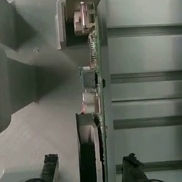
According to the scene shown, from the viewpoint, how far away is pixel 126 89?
0.722 ft

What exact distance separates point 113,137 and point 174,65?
0.082 meters

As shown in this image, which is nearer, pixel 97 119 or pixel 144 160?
pixel 97 119

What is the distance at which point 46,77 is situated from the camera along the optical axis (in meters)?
0.209

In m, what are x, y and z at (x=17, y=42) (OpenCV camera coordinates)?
(-0.061, -0.040, 0.206)

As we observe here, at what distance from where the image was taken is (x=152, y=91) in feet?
0.727

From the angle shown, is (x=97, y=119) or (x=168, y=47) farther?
(x=168, y=47)

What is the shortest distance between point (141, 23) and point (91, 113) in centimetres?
11.1

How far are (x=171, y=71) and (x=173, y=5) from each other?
2.27 inches

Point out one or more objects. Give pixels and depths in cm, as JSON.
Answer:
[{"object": "gpu", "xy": [92, 77], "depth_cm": 13.9}]

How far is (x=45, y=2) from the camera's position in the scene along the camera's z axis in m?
0.208

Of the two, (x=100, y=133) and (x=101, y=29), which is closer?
(x=100, y=133)

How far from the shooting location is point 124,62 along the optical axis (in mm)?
219

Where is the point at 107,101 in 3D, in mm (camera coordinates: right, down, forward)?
(14, 9, 218)

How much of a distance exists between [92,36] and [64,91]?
0.245ft

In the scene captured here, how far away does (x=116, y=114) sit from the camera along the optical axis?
220mm

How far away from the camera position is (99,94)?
135 millimetres

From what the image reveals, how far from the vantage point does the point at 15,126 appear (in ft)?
0.683
